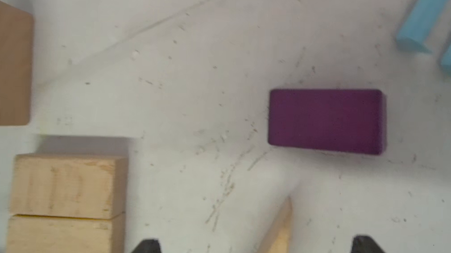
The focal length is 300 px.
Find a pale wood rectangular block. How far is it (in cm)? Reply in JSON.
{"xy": [56, 248], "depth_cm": 16.0}
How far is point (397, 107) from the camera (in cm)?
16.7
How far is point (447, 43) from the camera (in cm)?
16.9
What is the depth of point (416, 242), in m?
0.157
